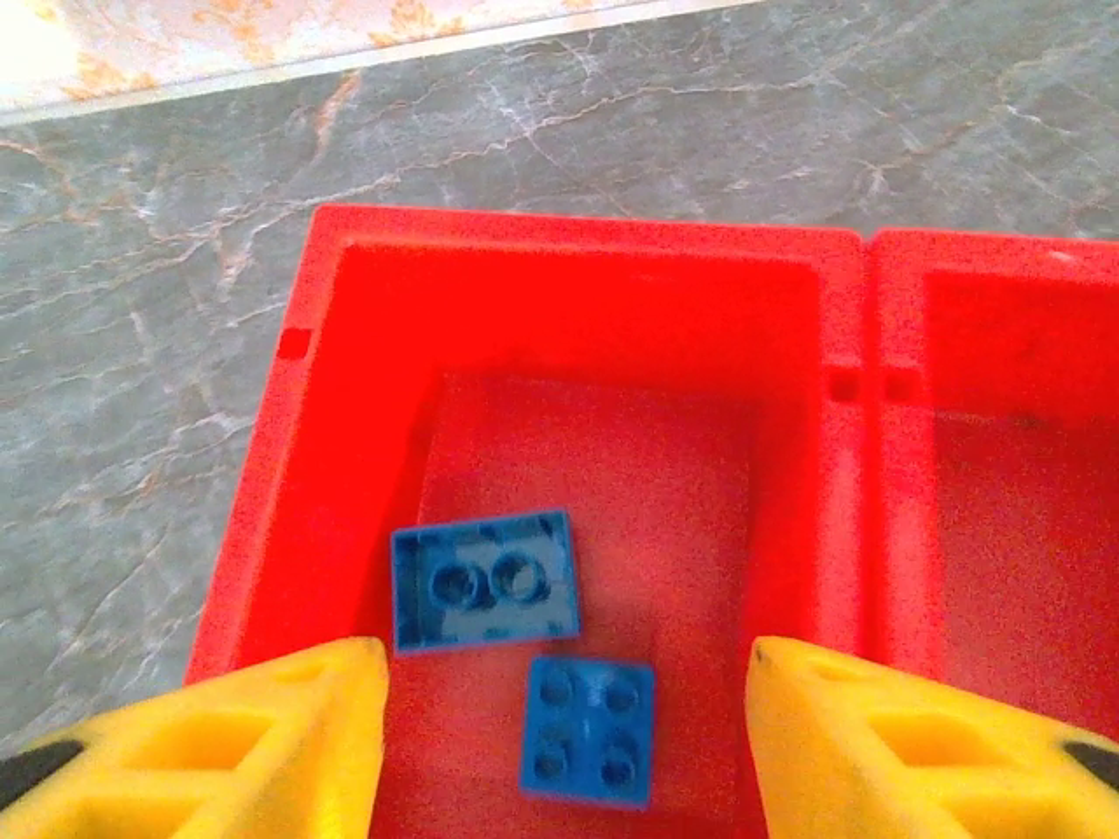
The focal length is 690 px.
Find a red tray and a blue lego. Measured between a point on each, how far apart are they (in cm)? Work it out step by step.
Red tray: at (997, 532), depth ≈ 18.9 cm
Blue lego: at (483, 581), depth ≈ 17.9 cm
Gap across the image ≈ 14.2 cm
Depth gap = 18.9 − 17.9 = 1.0 cm
Distance = √(gap across the image² + depth gap²) = √(14.2² + 1.0²) = 14.2 cm
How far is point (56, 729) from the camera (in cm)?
20.2
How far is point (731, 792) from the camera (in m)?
0.175
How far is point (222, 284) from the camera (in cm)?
24.7
